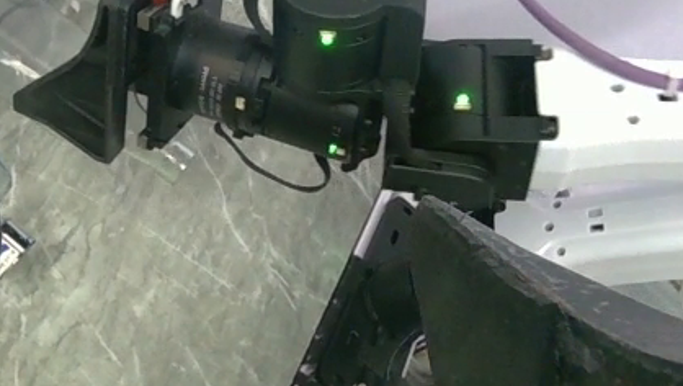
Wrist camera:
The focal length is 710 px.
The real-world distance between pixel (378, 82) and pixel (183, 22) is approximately 10.8 cm.
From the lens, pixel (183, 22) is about 36.1 cm away.
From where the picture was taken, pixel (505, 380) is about 10.6 cm away.
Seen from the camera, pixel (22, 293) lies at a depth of 45.1 cm.
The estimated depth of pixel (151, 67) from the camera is 36.5 cm.
